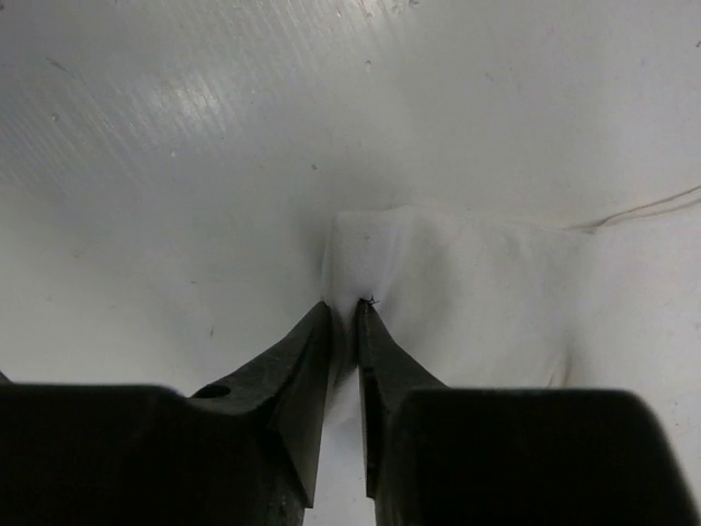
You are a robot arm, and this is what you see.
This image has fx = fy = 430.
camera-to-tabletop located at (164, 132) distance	129 millimeters
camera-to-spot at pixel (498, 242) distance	147 millimeters
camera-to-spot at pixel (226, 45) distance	121 millimeters
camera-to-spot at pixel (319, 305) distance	141 millimeters
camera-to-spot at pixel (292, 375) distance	85 millimeters
